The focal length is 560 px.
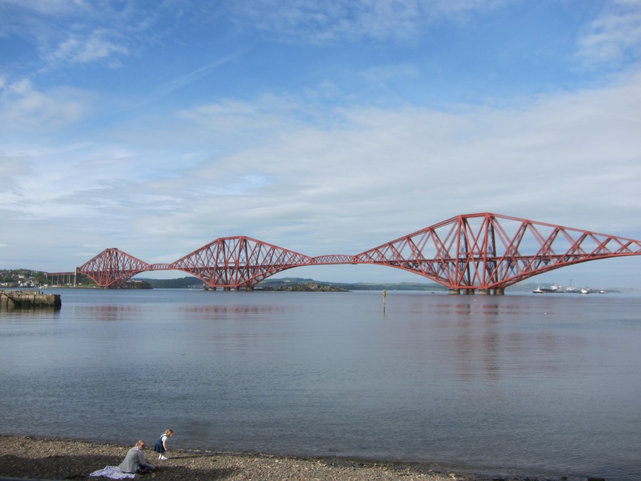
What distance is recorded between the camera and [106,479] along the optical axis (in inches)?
350

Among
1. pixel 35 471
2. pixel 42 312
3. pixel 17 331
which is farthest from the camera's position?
pixel 42 312

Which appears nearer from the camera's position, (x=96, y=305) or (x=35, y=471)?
(x=35, y=471)

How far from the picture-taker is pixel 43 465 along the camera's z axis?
9.46 metres

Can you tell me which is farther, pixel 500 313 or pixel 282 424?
pixel 500 313

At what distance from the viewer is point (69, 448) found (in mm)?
10500

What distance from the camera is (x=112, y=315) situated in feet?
171

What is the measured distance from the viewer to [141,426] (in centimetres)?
1226

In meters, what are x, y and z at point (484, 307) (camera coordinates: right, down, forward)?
(20.91, 8.52, 71.31)

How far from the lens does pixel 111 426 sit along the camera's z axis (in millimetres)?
12219

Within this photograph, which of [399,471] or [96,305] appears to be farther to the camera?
[96,305]

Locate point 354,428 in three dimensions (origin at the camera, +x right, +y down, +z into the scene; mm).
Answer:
(753, 4140, 12328)

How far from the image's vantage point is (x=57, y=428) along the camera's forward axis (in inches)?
475

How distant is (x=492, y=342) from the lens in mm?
29234

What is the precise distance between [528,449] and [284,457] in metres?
4.79

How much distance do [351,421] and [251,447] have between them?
281 centimetres

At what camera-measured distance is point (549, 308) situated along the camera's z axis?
71.7m

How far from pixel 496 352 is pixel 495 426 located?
42.4 ft

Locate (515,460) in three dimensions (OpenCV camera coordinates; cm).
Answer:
(362, 409, 1038)

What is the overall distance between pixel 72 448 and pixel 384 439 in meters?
6.07

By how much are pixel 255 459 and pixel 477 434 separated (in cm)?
489

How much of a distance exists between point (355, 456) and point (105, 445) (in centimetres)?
482

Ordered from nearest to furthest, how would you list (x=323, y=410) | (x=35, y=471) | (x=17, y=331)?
(x=35, y=471)
(x=323, y=410)
(x=17, y=331)
